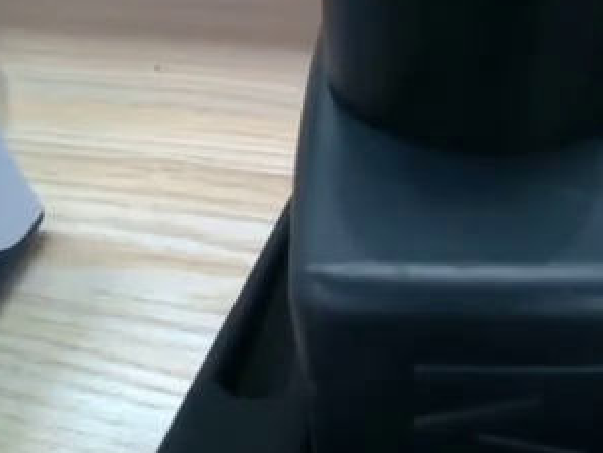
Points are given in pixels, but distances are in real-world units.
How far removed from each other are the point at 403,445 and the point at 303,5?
32.7cm

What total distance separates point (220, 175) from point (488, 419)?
200 millimetres

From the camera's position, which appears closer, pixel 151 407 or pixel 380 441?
pixel 380 441

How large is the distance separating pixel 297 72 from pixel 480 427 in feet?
0.851

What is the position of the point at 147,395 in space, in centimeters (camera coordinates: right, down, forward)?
(-4.1, 4.5, 18.4)

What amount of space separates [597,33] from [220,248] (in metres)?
0.176

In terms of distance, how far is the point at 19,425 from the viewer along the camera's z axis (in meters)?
0.183

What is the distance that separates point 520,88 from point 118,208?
203 mm

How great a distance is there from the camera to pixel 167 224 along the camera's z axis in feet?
0.769

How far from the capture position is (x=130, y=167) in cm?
26.1

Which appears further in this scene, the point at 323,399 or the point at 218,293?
the point at 218,293

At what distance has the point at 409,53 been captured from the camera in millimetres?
60

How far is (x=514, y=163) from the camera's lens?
62 millimetres

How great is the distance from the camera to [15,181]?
8.33 inches

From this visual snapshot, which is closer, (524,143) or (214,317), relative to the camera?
(524,143)

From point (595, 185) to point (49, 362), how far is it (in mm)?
174

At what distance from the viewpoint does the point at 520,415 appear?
60mm

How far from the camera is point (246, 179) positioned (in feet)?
0.814

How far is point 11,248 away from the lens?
21.1cm

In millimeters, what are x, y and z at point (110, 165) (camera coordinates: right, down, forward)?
(-71, -23, 263)

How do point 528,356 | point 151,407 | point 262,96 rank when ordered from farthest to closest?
point 262,96 > point 151,407 > point 528,356

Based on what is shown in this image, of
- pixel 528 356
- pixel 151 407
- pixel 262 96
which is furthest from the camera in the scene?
pixel 262 96

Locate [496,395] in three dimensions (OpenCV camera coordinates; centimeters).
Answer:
(1.8, 1.6, 5.9)
